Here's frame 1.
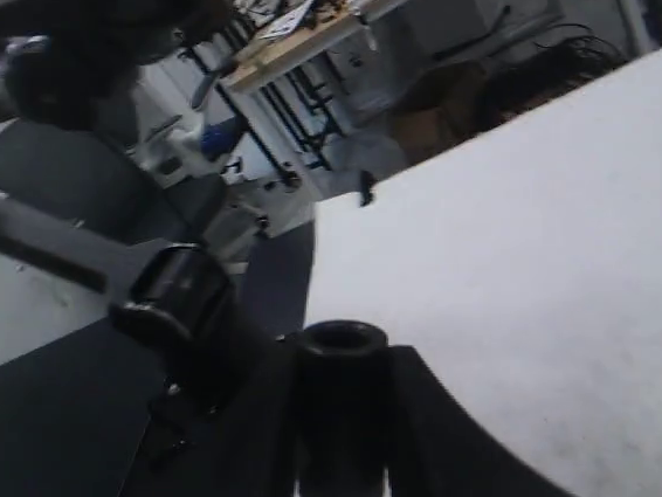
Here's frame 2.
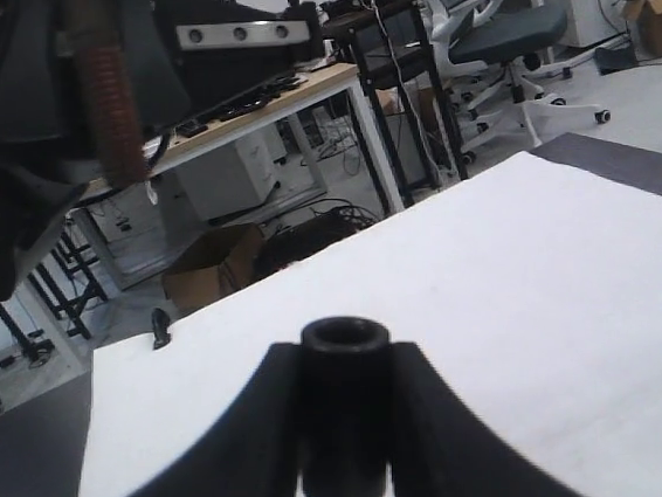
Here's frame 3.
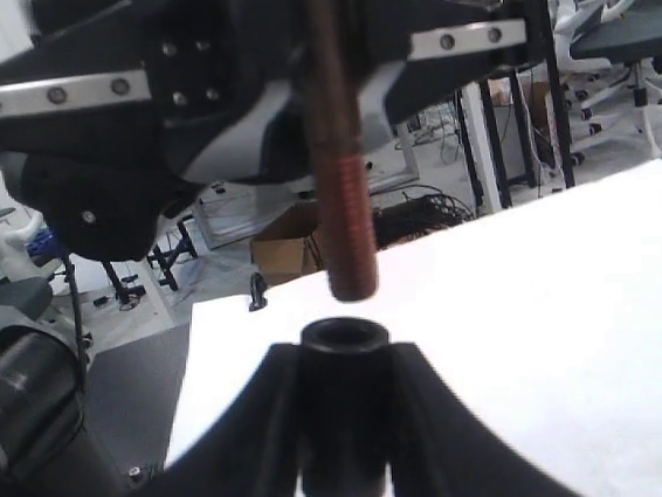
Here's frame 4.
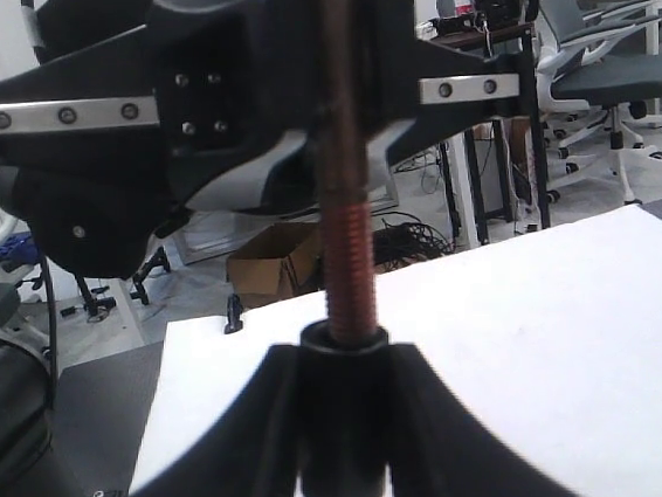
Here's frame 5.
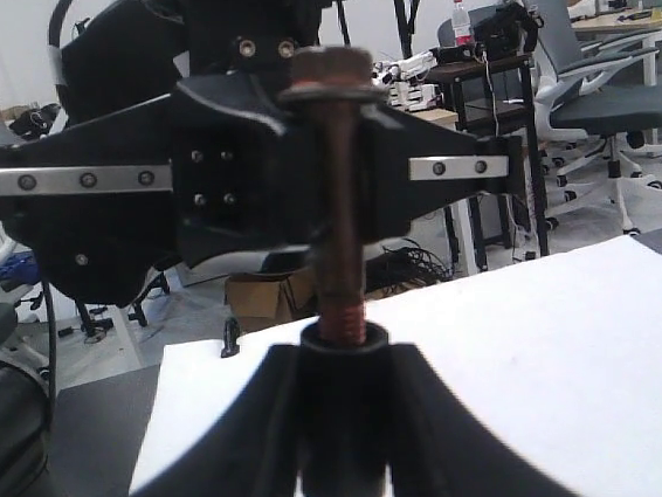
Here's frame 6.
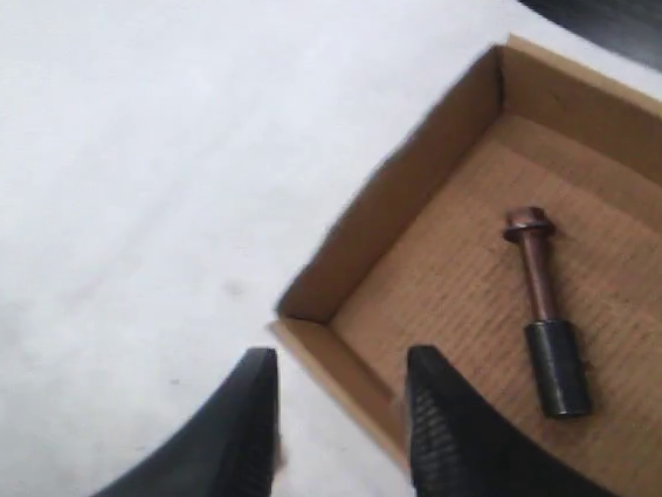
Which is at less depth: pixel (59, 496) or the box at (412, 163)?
the box at (412, 163)
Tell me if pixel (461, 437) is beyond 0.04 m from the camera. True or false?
true
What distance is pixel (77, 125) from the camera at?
0.354 m
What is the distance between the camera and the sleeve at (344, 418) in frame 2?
0.106 m
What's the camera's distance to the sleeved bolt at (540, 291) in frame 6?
0.224 m
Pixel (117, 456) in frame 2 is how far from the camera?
0.510 m
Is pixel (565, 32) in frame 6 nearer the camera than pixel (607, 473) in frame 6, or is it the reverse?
pixel (607, 473) in frame 6
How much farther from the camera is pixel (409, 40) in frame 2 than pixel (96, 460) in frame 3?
1.620 m
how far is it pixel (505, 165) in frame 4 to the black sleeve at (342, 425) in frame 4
2.314 m
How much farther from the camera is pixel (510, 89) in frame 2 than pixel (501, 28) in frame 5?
0.738 m
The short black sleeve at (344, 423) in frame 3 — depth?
0.106 m
